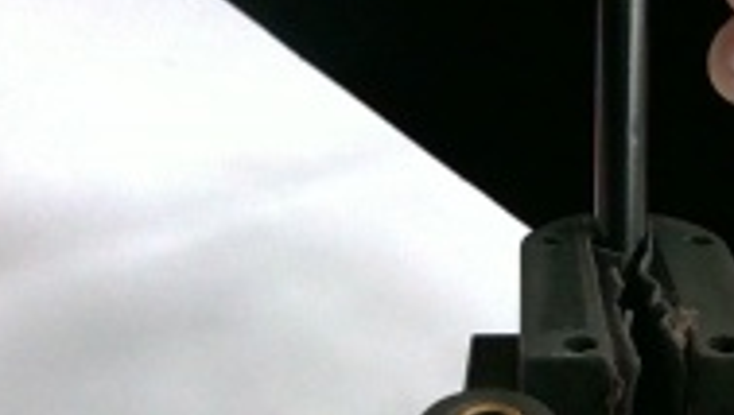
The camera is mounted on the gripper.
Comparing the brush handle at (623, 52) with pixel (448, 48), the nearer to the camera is the brush handle at (623, 52).
